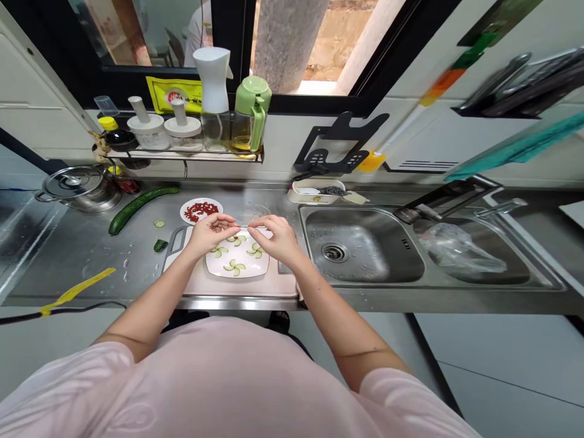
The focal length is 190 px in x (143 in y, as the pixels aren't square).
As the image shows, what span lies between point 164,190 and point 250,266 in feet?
1.533

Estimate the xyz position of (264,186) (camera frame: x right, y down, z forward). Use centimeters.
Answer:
(-10.5, -16.7, 74.4)

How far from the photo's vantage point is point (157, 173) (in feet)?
1.859

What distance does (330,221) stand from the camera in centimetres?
94.7

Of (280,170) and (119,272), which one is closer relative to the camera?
(119,272)

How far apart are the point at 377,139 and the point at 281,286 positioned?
590 millimetres

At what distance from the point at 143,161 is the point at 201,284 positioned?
18.41 inches

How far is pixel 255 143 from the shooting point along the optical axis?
0.386 m

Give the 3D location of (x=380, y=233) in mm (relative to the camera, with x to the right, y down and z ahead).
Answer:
(344, 78, 954)

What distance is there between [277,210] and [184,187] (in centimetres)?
37.7

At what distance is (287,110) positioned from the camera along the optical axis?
1.572 feet

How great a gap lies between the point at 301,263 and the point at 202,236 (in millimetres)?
188

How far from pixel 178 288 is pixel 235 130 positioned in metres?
0.442

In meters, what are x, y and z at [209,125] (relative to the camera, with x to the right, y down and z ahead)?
(-0.171, -0.267, 0.376)

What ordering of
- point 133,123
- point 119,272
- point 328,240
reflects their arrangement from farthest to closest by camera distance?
point 328,240 → point 119,272 → point 133,123

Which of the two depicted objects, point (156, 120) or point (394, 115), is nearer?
point (156, 120)

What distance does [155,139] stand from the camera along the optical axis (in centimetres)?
35.9

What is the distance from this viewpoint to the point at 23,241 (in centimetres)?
38.5

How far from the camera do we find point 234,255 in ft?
1.810

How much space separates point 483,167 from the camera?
79.2 centimetres

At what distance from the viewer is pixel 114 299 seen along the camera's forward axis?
41.0cm

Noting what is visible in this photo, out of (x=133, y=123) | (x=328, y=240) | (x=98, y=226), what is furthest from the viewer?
(x=328, y=240)

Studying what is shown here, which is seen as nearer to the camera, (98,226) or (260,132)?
(260,132)
